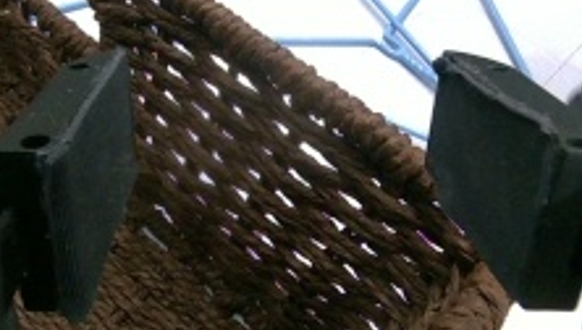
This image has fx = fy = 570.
What's the camera's distance to the surface at 528,255 in centimeters? Format: JSON Answer: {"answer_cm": 9}
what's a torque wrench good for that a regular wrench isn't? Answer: It lets you tighten a bolt to a specific torque so you don't over- or under-tighten it.
Tell me the distance from the camera to the basket at pixel 239,92. Give it in centimeters. Format: JSON Answer: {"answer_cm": 17}
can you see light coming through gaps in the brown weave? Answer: Yes, bright light shows through the gaps in the weave.
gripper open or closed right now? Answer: The gripper is open, with a wide gap between its two jaws.
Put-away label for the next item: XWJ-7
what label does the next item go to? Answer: The next item goes to XWJ-7.
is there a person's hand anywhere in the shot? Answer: No, there's no hand in view.
